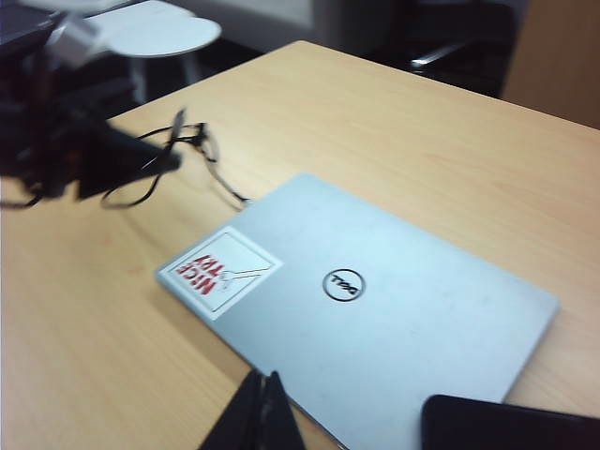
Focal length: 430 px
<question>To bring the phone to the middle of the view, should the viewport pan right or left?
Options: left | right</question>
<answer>right</answer>
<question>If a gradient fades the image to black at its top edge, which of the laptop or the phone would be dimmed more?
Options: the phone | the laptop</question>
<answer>the laptop</answer>
